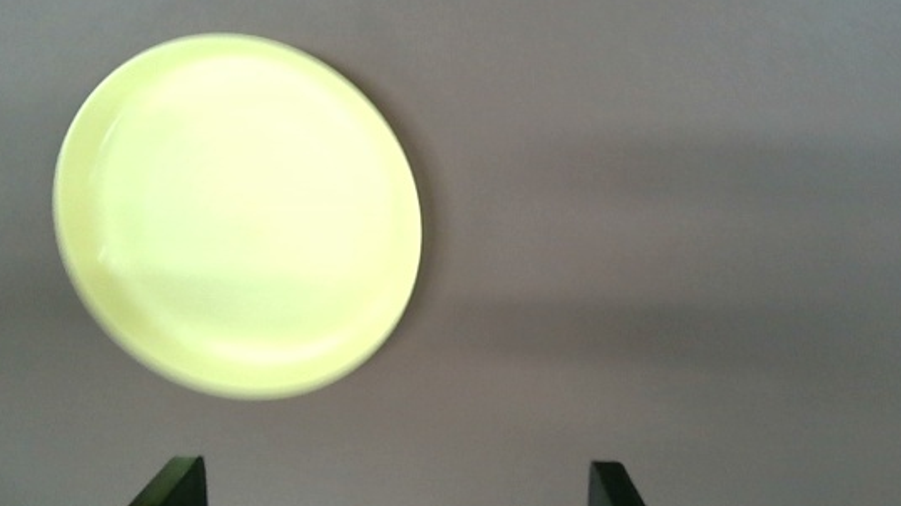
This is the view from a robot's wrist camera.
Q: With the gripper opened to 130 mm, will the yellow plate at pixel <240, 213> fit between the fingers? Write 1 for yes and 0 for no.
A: 0
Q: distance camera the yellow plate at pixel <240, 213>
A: 33.5 cm
